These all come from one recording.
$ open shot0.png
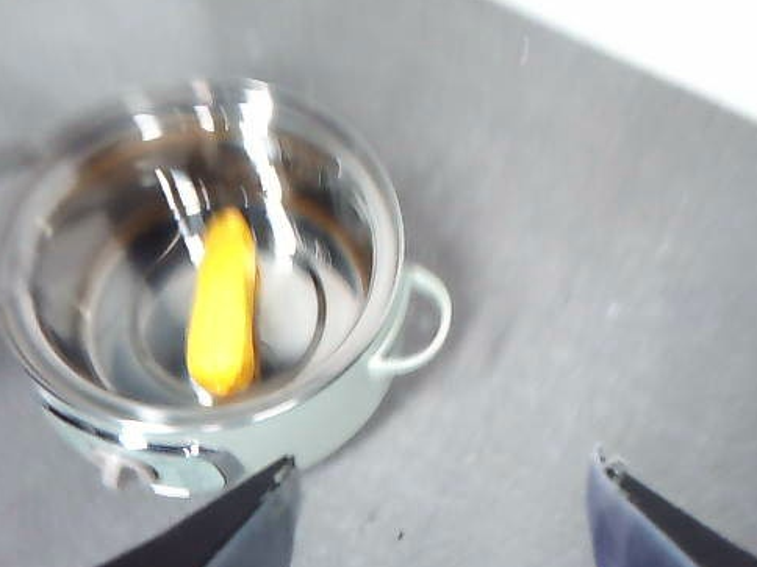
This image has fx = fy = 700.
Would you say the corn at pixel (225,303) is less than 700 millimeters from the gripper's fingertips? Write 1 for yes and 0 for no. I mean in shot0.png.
1
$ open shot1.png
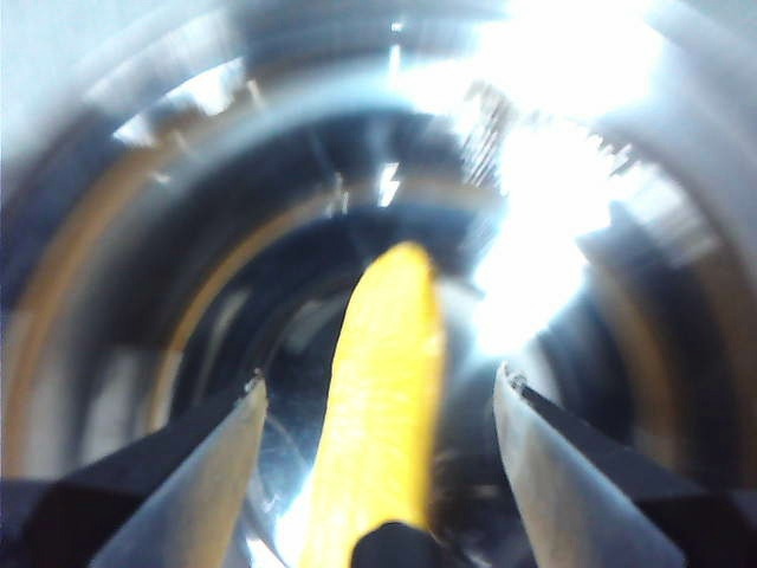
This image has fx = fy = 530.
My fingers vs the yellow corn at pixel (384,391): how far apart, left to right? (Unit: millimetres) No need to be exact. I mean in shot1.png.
Roughly 2 millimeters to the left for the yellow corn at pixel (384,391).
